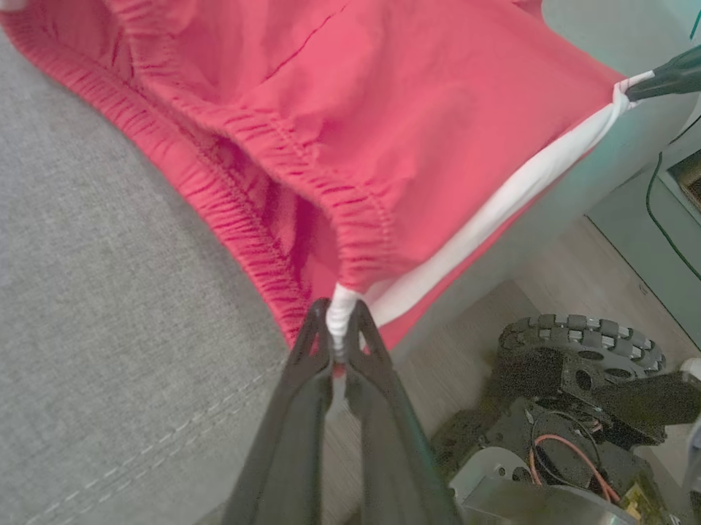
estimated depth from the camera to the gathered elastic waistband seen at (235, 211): 12.8 centimeters
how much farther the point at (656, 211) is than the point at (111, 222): 57.6 centimeters
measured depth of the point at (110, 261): 12.7 centimeters
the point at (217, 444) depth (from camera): 13.5 centimeters
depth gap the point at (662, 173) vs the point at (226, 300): 52.6 centimeters
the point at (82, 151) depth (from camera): 13.2 centimeters
